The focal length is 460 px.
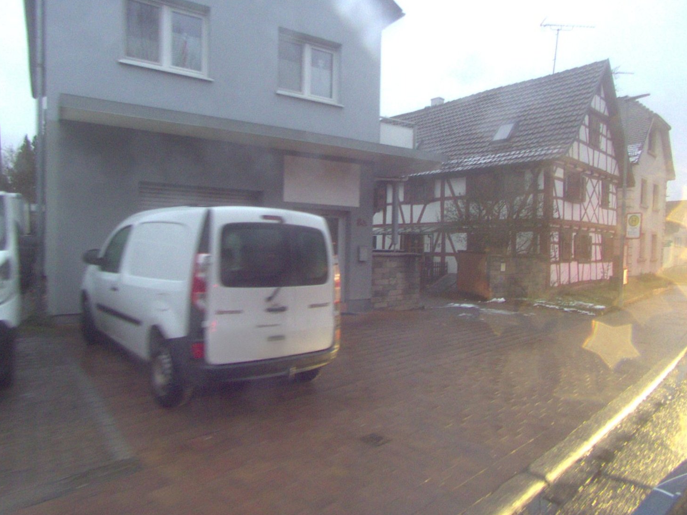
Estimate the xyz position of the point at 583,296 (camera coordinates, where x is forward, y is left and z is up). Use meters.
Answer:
(15.25, -7.38, -1.15)

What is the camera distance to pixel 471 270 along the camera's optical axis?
1639cm

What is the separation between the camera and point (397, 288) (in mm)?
11433

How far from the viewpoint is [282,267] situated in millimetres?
4151

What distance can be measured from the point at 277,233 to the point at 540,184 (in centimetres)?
1374

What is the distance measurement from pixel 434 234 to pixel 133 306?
16985mm

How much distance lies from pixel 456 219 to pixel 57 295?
15.8m

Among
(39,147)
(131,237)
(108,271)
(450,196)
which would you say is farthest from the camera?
(450,196)

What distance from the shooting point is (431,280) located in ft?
62.8

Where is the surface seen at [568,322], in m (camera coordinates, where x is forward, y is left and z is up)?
(11.16, -5.07, -1.42)

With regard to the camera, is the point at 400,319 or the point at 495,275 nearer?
the point at 400,319

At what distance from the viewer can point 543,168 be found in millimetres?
17211

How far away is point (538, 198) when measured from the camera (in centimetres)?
1560

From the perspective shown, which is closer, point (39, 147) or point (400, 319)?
point (39, 147)

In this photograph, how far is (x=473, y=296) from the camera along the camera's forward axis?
16844mm

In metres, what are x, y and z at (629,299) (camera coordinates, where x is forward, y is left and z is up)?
(16.44, -9.38, -1.34)

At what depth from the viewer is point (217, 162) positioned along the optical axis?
8418mm

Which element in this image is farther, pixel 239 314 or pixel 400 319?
pixel 400 319

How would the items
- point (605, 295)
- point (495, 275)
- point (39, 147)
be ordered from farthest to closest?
point (605, 295)
point (495, 275)
point (39, 147)

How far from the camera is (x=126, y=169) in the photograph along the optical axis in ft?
24.6

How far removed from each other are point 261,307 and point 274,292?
17 centimetres

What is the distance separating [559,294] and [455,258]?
491 cm

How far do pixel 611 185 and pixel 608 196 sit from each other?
0.53 metres
